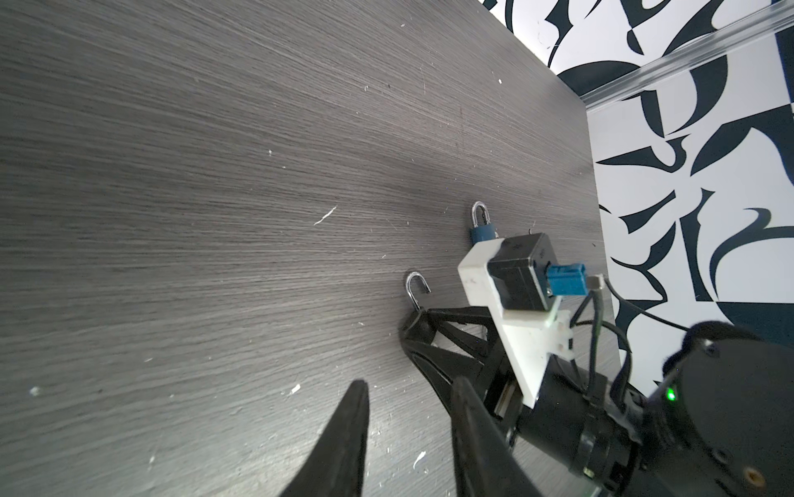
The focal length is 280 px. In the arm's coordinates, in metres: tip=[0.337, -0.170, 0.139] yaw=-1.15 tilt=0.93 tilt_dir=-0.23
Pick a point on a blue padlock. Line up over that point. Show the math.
Blue padlock: at (481, 232)
Spot straight below the gripper: (288, 353)
Error right in the image ≈ 0.204 m
Error up in the image ≈ 0.107 m
Image right, in the arm's axes = (cos(yaw), sin(yaw)) = (cos(-1.15), sin(-1.15)) = (0.408, -0.913)
Image up, in the arm's axes = (-sin(yaw), cos(yaw)) = (0.913, 0.408)
Move = error right × image right + error up × image up = 0.204 × (0.408, -0.913) + 0.107 × (0.913, 0.408) = (0.181, -0.143) m
Goal = tip + move = (0.337, -0.170) + (0.181, -0.143) = (0.518, -0.313) m
Distance to move = √(0.181² + (-0.143)²) = 0.231 m
Lined up to begin with (within 0.02 m)? 0.231 ≥ 0.02, so no
